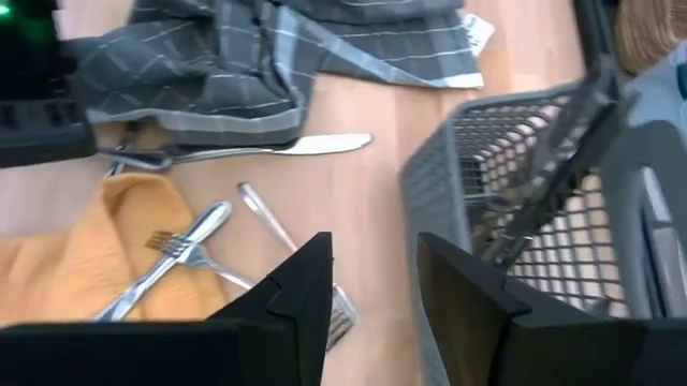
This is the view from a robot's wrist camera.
| TCP lateral offset to the knife at x=290, y=147 (millimeters; count right as positive) | -64 |
| approach-axis distance from the fingertips to the knife at x=290, y=147 (millimeters) | 250 |
